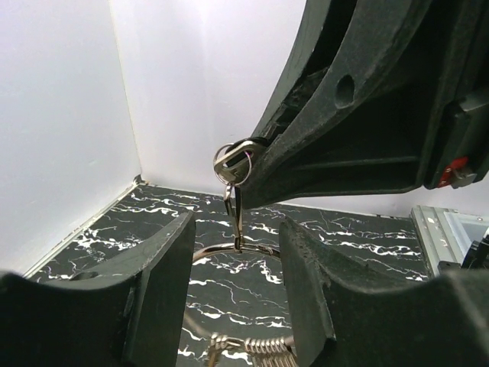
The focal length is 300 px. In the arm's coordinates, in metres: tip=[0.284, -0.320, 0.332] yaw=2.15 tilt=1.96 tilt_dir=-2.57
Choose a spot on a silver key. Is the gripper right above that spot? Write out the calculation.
Silver key: pixel (229, 163)
Going straight down, the gripper lands at: (235, 223)
Offset right in the picture ~ -0.001 m
Offset up in the picture ~ -0.005 m (as if seen from straight overhead; perspective puts the point's pixel above the landing spot)
Picture right, in the arm's axes = (cos(yaw), sin(yaw)) = (cos(2.15), sin(2.15)) = (-0.547, 0.837)
Picture up, in the arm's axes = (-sin(yaw), cos(yaw)) = (-0.837, -0.547)
Move = offset right * picture right + offset up * picture up = -0.001 * (-0.547, 0.837) + (-0.005) * (-0.837, -0.547) = (0.005, 0.002) m
Target = tip + move = (0.284, -0.320) + (0.005, 0.002) = (0.289, -0.318) m
Distance to move = sqrt(0.005**2 + 0.002**2) = 0.005 m
Lined up (within 0.02 m)? 0.005 < 0.02, so yes
